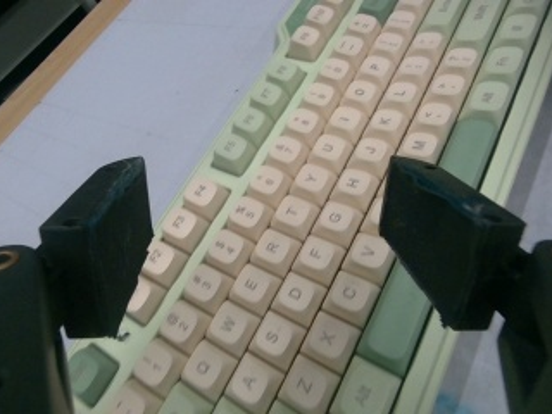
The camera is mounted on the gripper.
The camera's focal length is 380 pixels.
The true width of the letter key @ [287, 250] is 0.7 in.
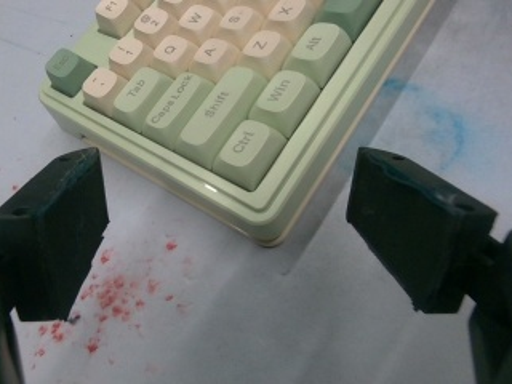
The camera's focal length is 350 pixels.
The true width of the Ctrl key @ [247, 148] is 0.6 in.
